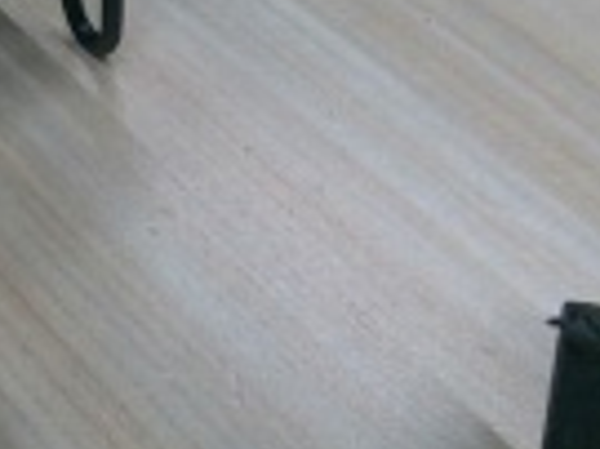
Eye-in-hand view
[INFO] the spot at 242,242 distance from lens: 123mm
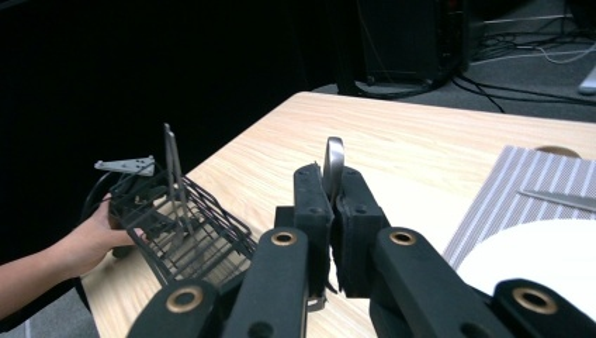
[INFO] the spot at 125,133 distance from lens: 1064mm
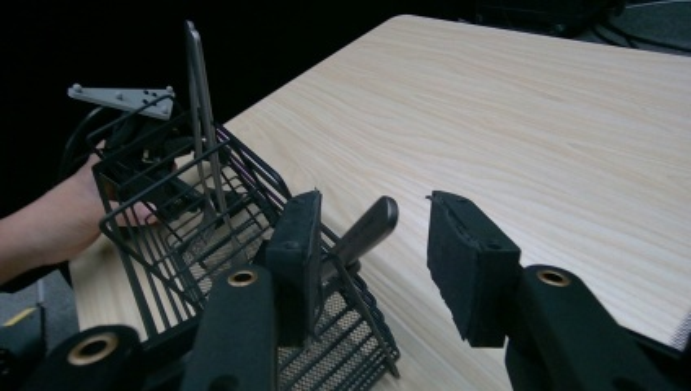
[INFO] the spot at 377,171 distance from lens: 356mm
